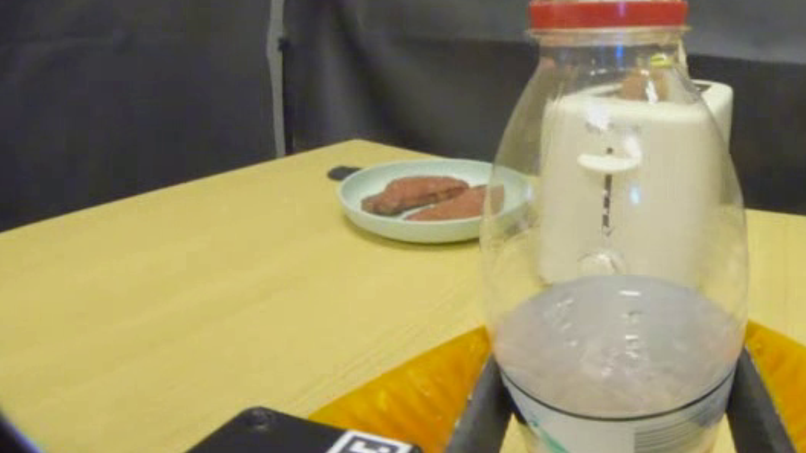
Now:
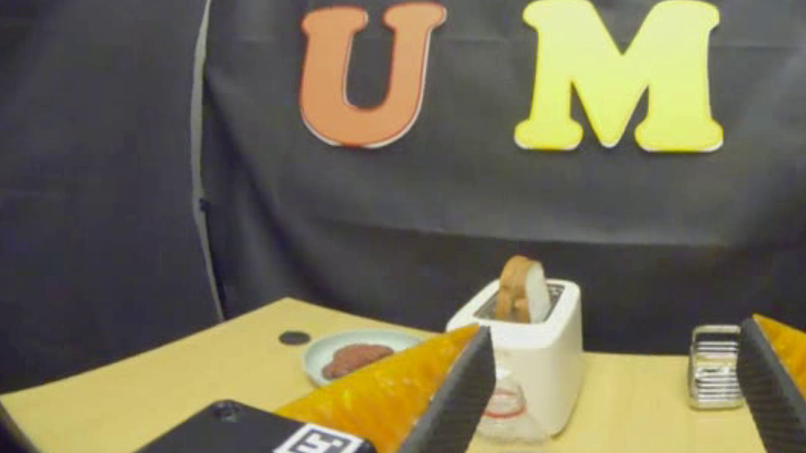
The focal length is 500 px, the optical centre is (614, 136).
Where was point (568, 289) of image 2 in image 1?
[716, 88]
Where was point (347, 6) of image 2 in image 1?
out of view
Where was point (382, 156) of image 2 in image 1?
out of view
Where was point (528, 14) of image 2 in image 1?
out of view
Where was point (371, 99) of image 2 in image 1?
out of view
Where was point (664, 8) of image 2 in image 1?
out of view
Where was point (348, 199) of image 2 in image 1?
[443, 19]
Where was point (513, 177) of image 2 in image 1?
out of view
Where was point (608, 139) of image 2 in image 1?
out of view
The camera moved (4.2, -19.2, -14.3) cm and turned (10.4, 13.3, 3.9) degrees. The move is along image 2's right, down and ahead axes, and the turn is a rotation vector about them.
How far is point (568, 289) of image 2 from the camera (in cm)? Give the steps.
In image 1: (716, 88)
Lens distortion: too large to triangulate
Depth: about 59.2 cm
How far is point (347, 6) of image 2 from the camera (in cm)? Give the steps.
In image 1: out of view, so can't triangulate
Depth: about 88.5 cm
